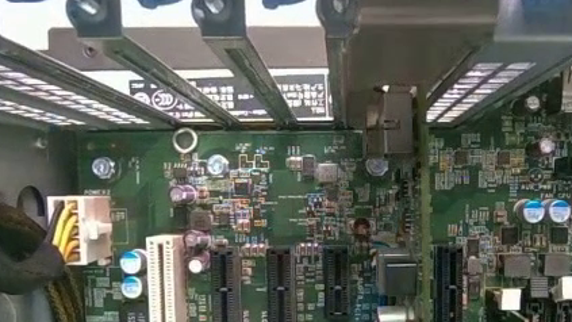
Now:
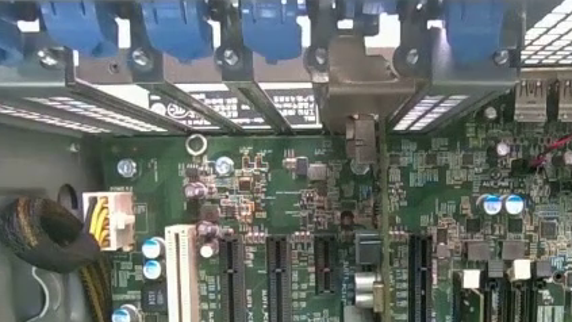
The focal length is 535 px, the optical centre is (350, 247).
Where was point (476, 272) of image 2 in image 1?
[517, 291]
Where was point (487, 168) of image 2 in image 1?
[526, 168]
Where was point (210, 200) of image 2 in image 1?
[201, 206]
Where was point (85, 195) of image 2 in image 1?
[50, 199]
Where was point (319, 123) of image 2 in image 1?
[330, 116]
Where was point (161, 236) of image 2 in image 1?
[142, 247]
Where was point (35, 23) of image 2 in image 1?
out of view
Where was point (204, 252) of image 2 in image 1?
[193, 266]
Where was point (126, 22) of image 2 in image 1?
out of view
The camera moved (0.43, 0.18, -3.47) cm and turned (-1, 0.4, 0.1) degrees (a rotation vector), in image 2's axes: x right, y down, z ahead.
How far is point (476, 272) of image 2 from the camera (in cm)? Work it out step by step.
Match in image 1: (517, 291)
Lens distortion: small
Without the rotation = (517, 291) rotated by (1, -0.4, -0.1) degrees = (513, 281)
Disparity in x = 513 - 476 = 37 px
Pixels from centre = 513 - 350 = 163 px
Depth = (focal length * move right - pixels from centre * move ahead) / disparity = (535 * 0.43 - 163 * (-3.47)) / 37 = (230.05 - (-565.61)) / 37 = 795.66 / 37 = 21.5 cm
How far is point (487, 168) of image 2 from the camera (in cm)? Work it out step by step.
Match in image 1: (526, 168)
Lens distortion: small
Without the rotation = (526, 168) rotated by (1, -0.4, -0.1) degrees = (522, 158)
Disparity in x = 522 - 487 = 35 px
Pixels from centre = 522 - 350 = 172 px
Depth = (focal length * move right - pixels from centre * move ahead) / disparity = (535 * 0.43 - 172 * (-3.47)) / 35 = (230.05 - (-596.84)) / 35 = 826.89 / 35 = 23.6 cm
